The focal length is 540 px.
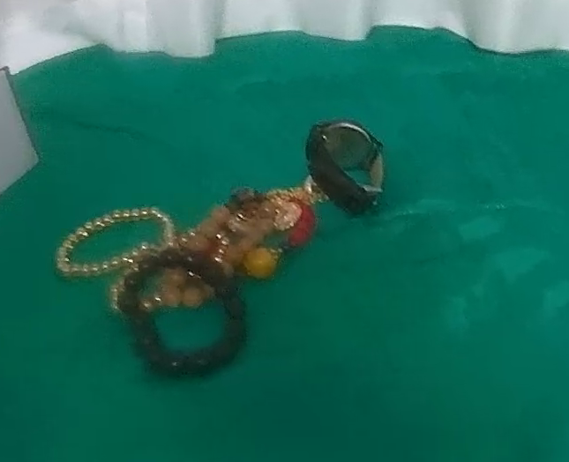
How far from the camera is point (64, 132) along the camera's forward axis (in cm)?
50.6

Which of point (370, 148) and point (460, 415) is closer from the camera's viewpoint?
point (460, 415)

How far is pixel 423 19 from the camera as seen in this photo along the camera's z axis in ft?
2.009

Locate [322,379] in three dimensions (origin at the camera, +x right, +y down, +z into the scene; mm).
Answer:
(17, 68, 241)

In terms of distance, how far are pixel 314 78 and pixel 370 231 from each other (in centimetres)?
24.5

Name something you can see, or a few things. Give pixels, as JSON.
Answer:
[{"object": "black bracelet", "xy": [193, 338]}]

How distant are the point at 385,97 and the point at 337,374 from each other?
0.982 feet

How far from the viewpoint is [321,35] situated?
0.614 m

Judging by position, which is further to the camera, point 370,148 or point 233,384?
point 370,148

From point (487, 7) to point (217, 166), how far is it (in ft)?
1.164

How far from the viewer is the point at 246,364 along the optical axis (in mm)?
254

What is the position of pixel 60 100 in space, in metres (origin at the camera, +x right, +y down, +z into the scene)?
(-0.254, -0.162, 0.578)

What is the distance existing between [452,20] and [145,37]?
0.369 meters

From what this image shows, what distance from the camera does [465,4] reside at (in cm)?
56.7

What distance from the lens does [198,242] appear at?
307mm

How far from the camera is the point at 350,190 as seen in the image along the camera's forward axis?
331 mm

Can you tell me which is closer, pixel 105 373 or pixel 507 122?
pixel 105 373

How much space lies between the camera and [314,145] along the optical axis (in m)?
0.359
